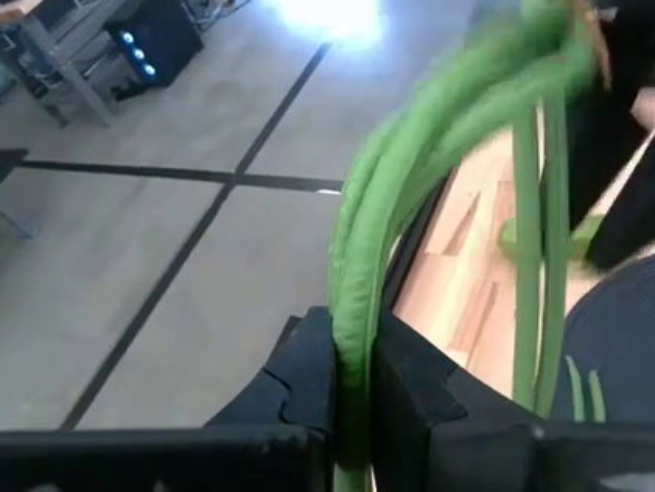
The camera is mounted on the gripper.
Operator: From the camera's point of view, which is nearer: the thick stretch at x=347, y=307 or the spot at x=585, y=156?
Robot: thick stretch at x=347, y=307
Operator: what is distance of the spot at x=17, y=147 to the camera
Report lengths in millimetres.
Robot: 3594
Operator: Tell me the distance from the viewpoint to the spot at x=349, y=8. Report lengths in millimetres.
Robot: 3100
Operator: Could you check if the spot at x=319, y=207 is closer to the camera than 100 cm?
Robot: Nope
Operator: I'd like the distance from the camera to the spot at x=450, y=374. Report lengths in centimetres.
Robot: 7.4
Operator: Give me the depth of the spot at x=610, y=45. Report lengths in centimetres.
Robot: 18.9
